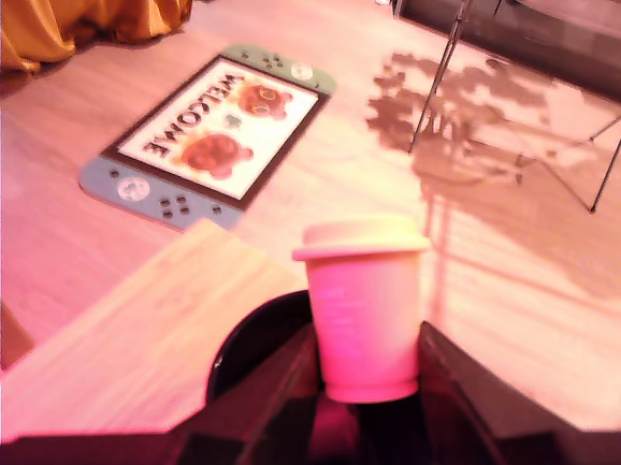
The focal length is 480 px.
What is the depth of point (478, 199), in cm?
151.9
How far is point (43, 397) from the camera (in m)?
0.238
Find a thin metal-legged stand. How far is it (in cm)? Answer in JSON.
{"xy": [464, 9], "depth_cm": 143.6}
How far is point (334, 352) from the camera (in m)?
0.119
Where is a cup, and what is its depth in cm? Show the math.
Position in the image: (361, 259)
Endpoints: (357, 217), (376, 402)
Size in the image = sqrt((376 - 357)^2 + (402 - 217)^2) = 186 px
Physical size ≈ 4.5 cm
Distance = focal length * physical size / size in the image = 480 * 4.5 / 186 = 11.6 cm
